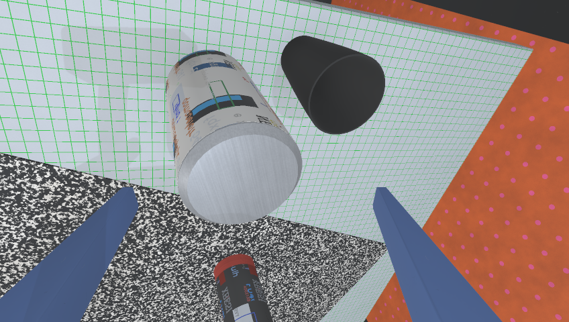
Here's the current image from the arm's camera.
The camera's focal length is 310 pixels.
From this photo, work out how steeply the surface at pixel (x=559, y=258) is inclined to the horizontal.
90°
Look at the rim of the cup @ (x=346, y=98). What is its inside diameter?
2.1 inches
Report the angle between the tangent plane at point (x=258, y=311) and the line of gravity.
0°
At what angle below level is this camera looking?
49°
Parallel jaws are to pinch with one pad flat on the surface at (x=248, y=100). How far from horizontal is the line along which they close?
0°
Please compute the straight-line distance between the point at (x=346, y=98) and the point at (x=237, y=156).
4.9 inches
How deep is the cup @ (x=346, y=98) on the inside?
2.9 inches
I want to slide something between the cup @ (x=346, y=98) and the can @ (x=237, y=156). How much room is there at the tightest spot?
0.8 inches
